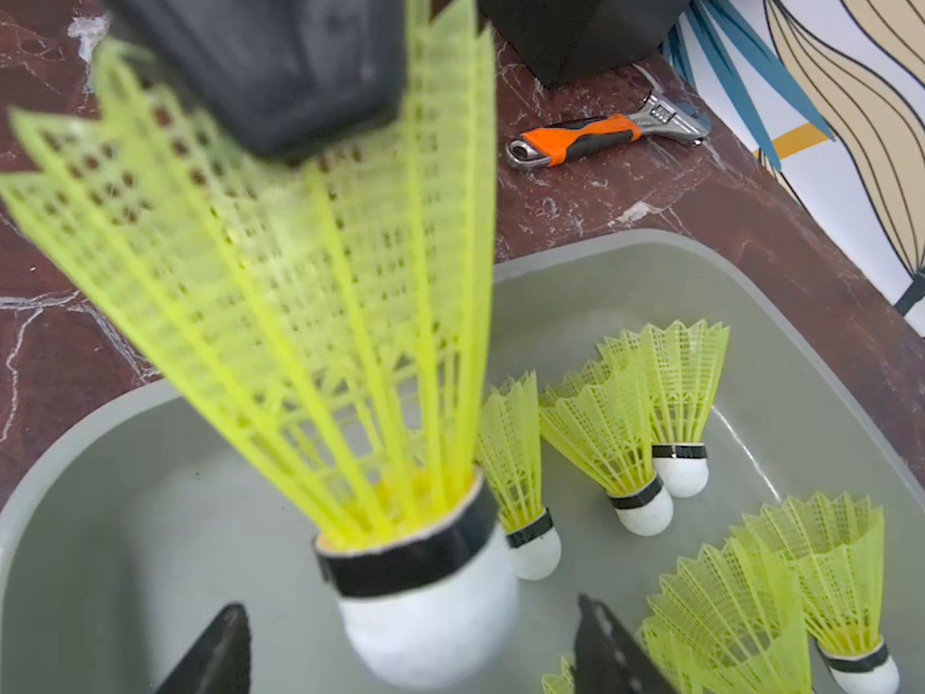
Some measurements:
What is the orange-handled wrench at (593, 138)'s position relative to the fingertips, in the tool frame (inches)?
Answer: 5.0 in to the right / 0.6 in up / 13.8 in forward
